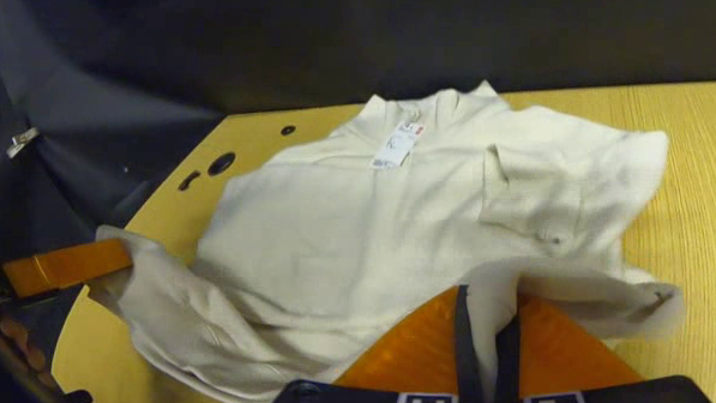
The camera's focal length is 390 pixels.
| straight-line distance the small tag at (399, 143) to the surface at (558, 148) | 0.164 m |
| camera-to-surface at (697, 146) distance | 0.222 m |
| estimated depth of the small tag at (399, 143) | 0.393 m |
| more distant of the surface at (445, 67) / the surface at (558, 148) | The surface at (445, 67) |
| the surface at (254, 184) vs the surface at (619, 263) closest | The surface at (619, 263) |
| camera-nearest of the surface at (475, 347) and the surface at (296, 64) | The surface at (475, 347) |
